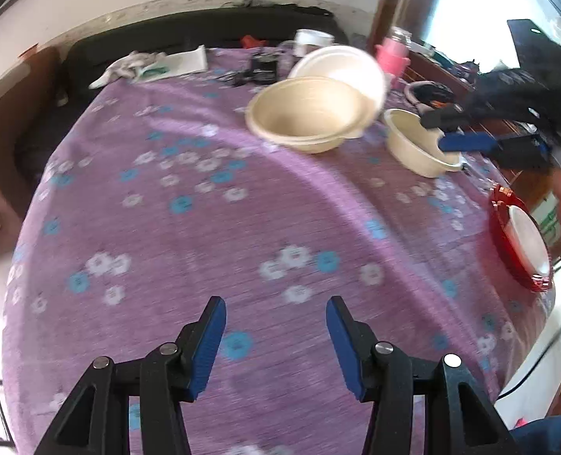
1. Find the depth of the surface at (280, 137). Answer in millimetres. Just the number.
245
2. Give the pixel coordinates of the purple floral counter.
(199, 226)
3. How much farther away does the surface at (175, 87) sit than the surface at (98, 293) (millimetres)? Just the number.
229
